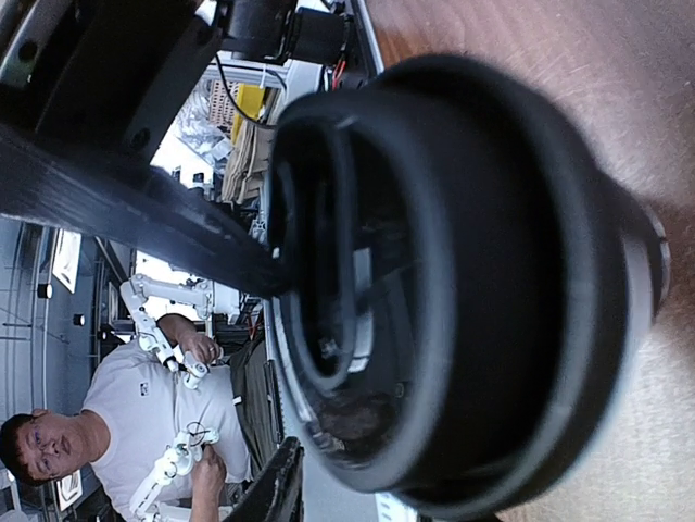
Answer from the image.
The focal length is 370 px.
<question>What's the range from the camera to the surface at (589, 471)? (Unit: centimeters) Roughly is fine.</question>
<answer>Approximately 12 cm.</answer>
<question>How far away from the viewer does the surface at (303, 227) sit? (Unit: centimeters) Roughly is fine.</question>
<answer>I'd say 7 cm.</answer>
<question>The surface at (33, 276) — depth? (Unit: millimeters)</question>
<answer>Somewhere near 3201 mm.</answer>
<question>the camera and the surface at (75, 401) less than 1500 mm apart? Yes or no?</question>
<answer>No</answer>
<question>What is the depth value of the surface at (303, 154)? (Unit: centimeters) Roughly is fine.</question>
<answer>The depth is 7 cm.</answer>
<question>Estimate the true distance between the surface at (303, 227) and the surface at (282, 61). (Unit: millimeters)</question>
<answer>Roughly 352 mm in a straight line.</answer>
